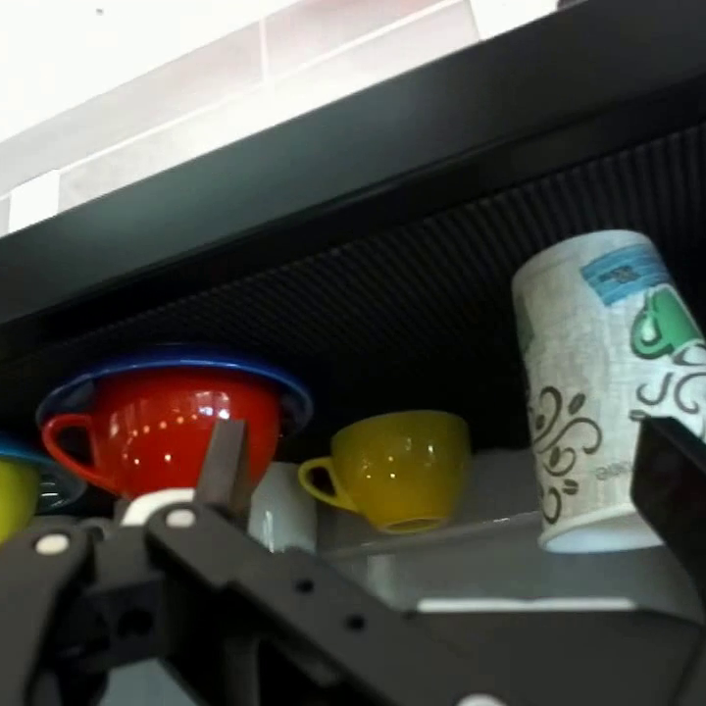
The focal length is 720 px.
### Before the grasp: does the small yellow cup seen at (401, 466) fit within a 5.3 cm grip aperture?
No

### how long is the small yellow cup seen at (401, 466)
Roughly 11.2 cm

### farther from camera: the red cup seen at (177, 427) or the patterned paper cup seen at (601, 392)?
The red cup

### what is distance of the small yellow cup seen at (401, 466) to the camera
Roughly 44.4 cm

